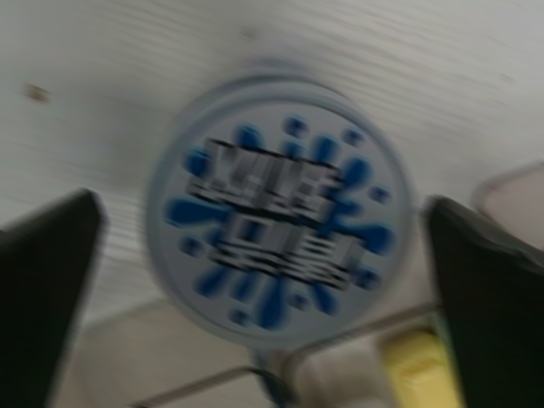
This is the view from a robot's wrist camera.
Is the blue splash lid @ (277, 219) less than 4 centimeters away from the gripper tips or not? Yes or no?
Yes.
